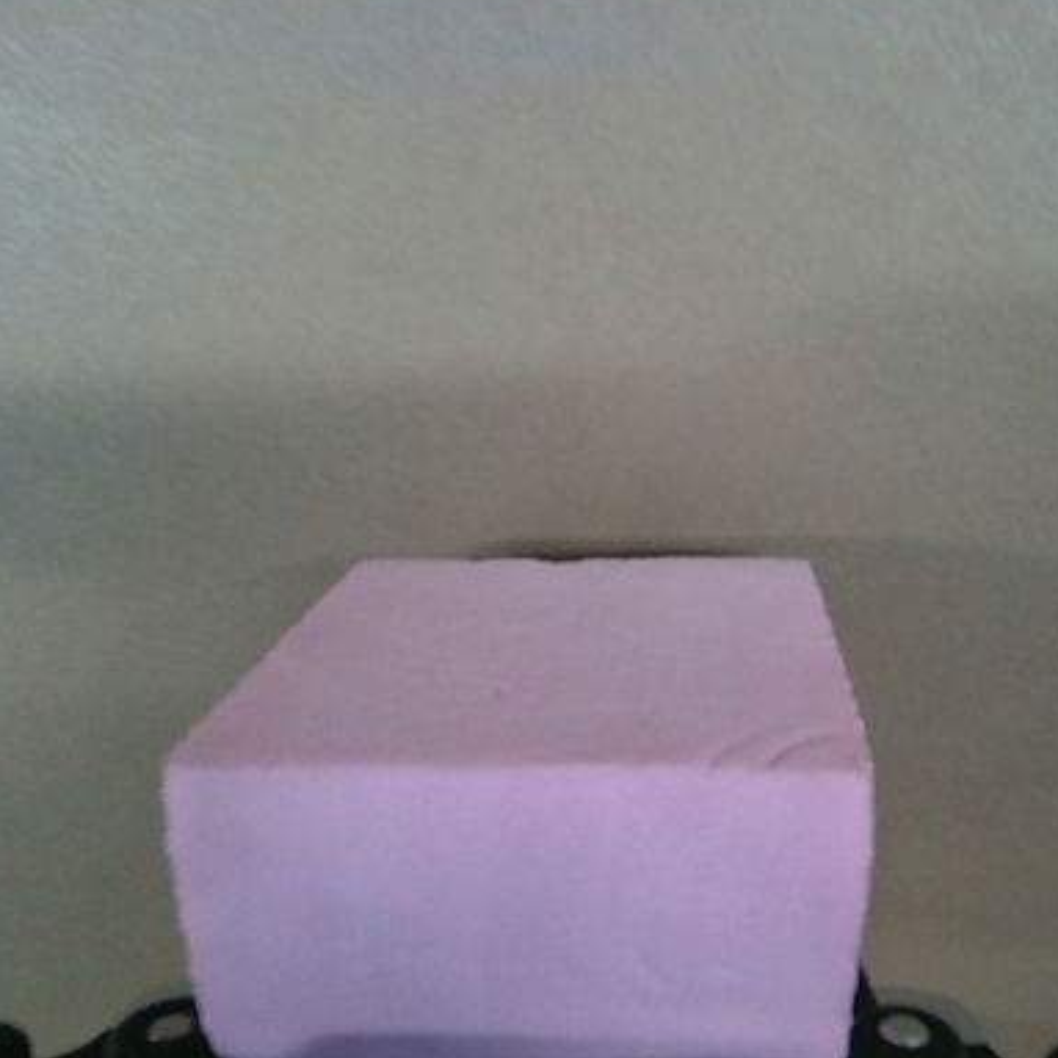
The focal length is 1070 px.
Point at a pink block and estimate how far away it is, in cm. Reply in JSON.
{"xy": [517, 835], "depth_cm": 9.5}
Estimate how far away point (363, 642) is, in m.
0.119
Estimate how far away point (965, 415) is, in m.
0.157
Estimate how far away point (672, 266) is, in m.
0.152
